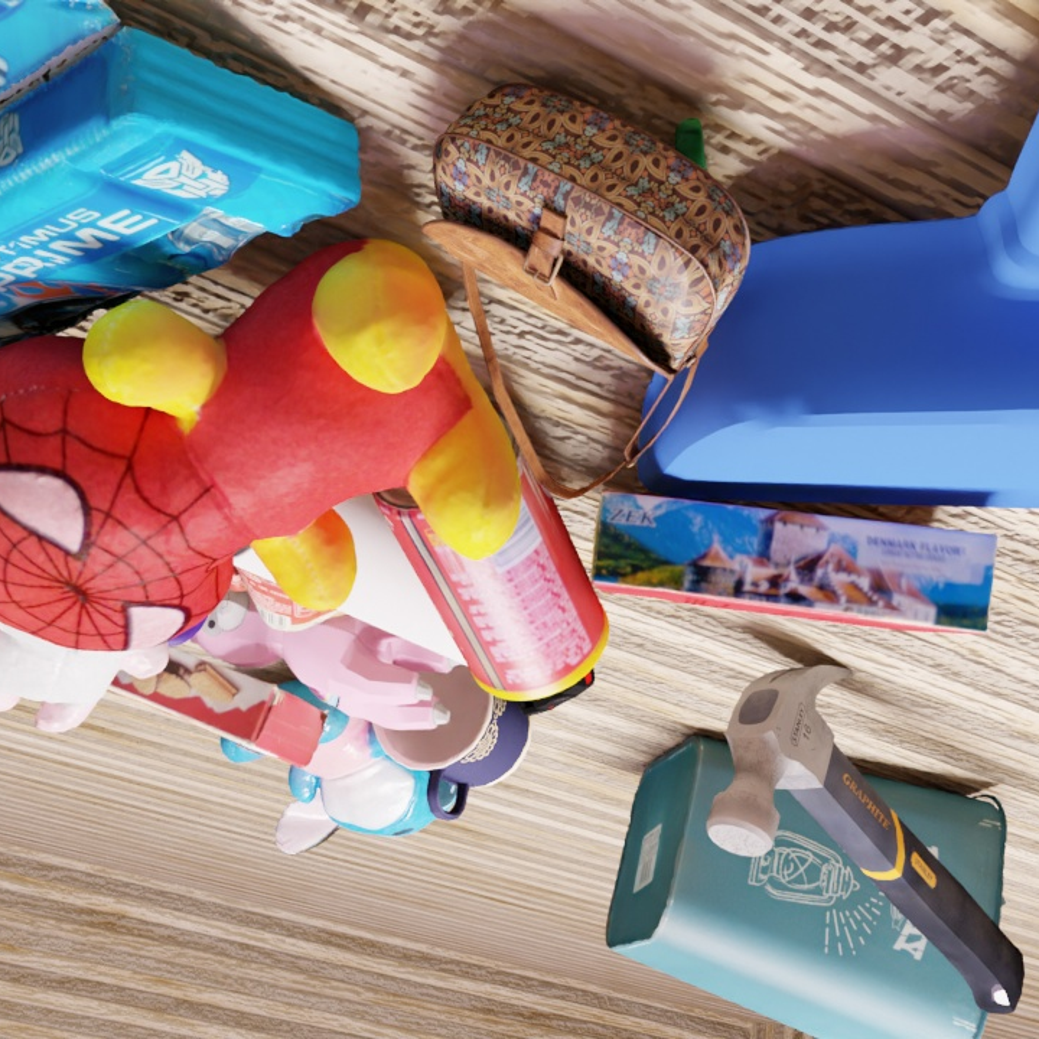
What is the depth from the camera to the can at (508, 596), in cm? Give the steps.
Edges: (402, 488), (523, 703)
Real span across the view: about 10.5 cm
Span in pixels = sqrt((523 - 402)^2 + (703 - 488)^2) = 247 px
Focal length: about 1320 px
Depth = focal length * real span / span in pixels = 1320 * 10.5 / 247 = 56.1 cm
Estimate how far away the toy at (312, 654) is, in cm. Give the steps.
Edges: (210, 613), (449, 712)
Real span across the view: about 15.8 cm
Span in pixels = sqrt((449 - 210)^2 + (712 - 613)^2) = 259 px
Depth = focal length * real span / span in pixels = 1320 * 15.8 / 259 = 80.5 cm
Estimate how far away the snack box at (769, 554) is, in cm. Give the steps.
Edges: (594, 539), (991, 588)
Real span across the view: about 16.7 cm
Span in pixels = sqrt((991 - 594)^2 + (588 - 539)^2) = 400 px
Depth = focal length * real span / span in pixels = 1320 * 16.7 / 400 = 55.1 cm
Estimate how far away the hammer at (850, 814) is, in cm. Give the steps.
Edges: (784, 669), (994, 1013)
Real span across the view: about 24.0 cm
Span in pixels = sqrt((994 - 784)^2 + (1013 - 669)^2) = 403 px
Depth = focal length * real span / span in pixels = 1320 * 24.0 / 403 = 78.6 cm
